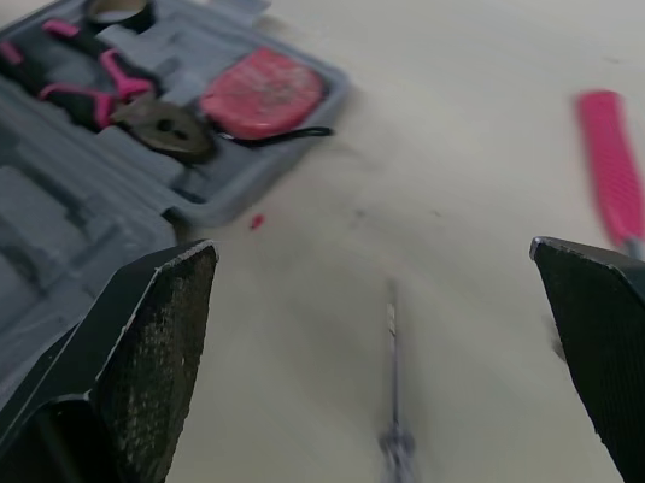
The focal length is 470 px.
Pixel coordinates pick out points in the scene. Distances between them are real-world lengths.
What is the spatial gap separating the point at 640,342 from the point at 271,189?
18.9 centimetres

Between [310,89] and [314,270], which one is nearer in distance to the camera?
[314,270]

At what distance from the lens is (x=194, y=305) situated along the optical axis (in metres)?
0.089

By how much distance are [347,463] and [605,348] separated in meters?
0.119

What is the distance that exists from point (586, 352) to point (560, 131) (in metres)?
0.209

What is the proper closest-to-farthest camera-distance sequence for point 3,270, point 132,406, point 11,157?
point 132,406
point 3,270
point 11,157

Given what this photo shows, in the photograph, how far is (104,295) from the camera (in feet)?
0.224

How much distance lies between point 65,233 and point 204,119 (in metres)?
0.089

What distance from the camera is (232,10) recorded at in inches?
11.62

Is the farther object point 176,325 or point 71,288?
point 71,288

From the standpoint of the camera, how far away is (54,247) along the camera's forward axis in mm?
206

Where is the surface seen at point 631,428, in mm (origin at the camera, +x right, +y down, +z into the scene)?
(45, 27, 69)

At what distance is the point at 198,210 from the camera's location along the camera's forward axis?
0.210 metres

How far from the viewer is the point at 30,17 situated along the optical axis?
0.286m

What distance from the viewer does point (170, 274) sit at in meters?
0.077

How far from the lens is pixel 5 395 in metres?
0.163

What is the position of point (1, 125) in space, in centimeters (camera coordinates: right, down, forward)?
(-16.8, -6.1, 24.8)

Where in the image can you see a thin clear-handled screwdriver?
[398, 467]
